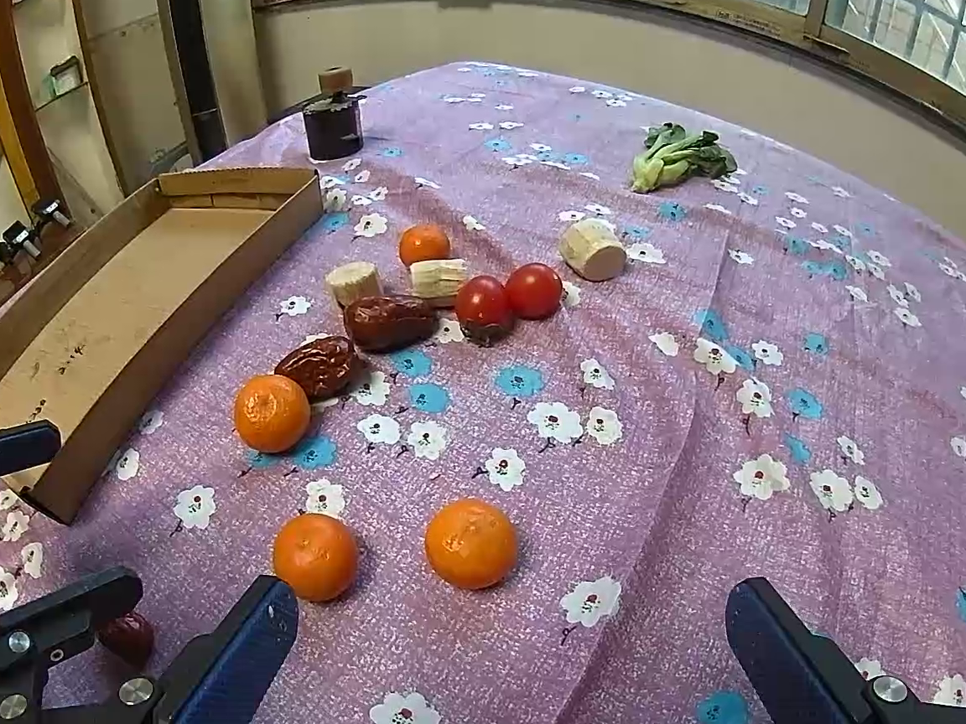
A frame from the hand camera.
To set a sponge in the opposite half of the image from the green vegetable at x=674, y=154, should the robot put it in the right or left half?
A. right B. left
B. left
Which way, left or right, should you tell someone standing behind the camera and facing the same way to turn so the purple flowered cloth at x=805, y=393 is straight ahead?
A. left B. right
B. right
